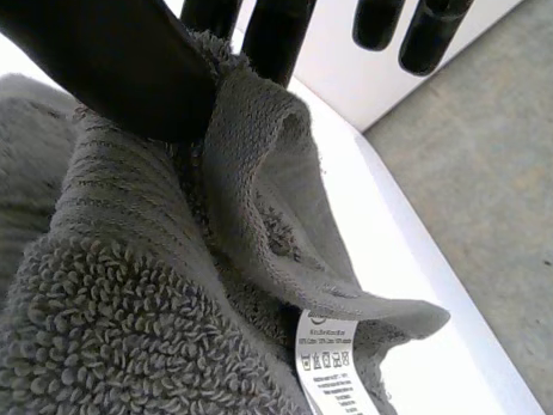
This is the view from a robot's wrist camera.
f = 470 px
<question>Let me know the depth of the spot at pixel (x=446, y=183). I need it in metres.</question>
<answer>0.63 m.</answer>
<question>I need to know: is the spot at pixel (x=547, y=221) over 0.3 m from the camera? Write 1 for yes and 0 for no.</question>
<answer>1</answer>
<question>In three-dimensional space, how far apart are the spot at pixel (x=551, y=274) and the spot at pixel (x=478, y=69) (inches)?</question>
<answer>11 in.</answer>
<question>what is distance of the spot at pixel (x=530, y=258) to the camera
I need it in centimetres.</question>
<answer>55 cm.</answer>
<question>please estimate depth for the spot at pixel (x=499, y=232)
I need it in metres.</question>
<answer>0.58 m.</answer>
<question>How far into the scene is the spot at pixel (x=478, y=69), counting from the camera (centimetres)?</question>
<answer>63 cm.</answer>
